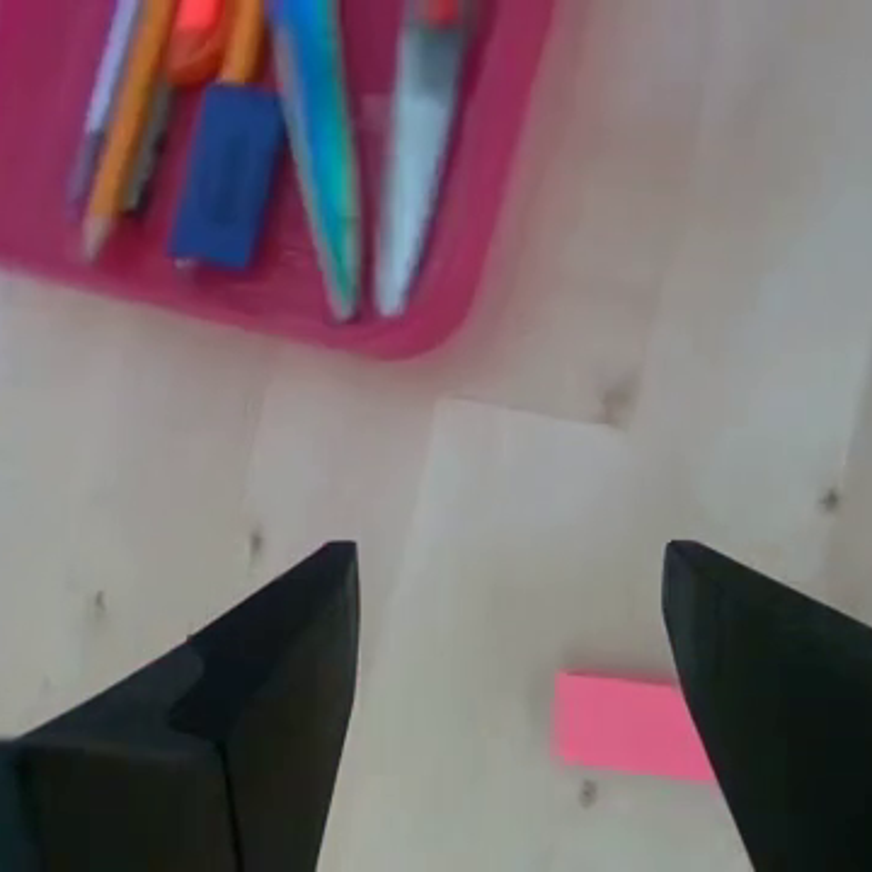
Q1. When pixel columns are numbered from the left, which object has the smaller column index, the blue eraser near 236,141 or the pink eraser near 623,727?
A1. The blue eraser.

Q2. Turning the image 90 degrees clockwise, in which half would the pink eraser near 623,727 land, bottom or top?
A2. Bottom.

